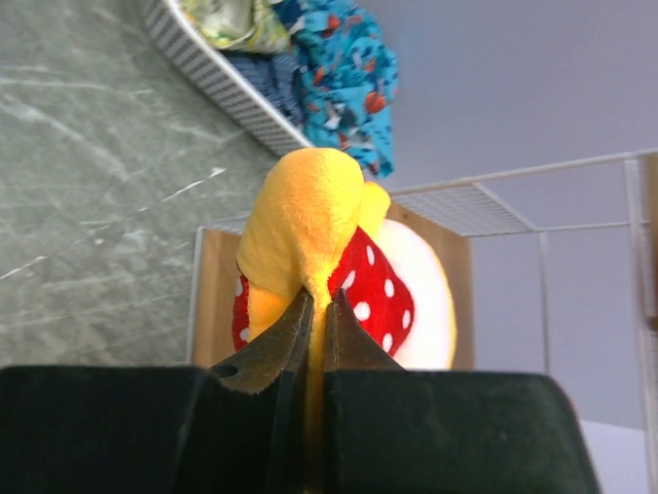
The camera is separated from point 579,58 by 50cm.
The real-world distance between point 256,225 and point 514,58 is approximately 54cm.
When point 514,58 and point 81,234 are compared by camera distance, the farther is point 514,58.
